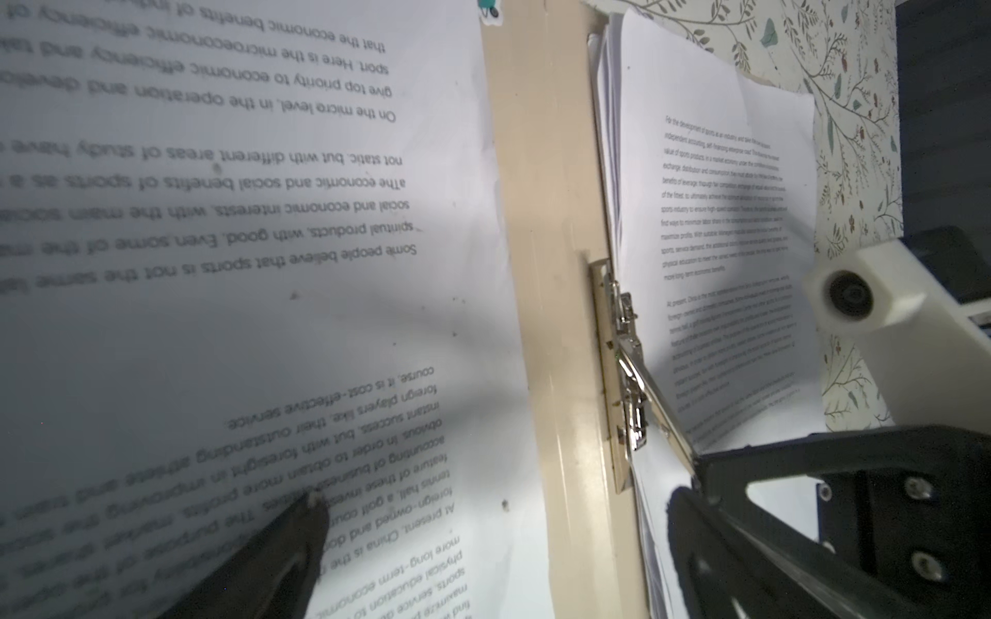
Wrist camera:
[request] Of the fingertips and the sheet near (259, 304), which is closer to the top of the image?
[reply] the sheet near (259, 304)
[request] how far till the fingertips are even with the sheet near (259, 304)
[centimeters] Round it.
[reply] approx. 2 centimeters
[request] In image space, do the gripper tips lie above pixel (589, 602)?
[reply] yes
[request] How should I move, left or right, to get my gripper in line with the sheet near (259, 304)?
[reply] left
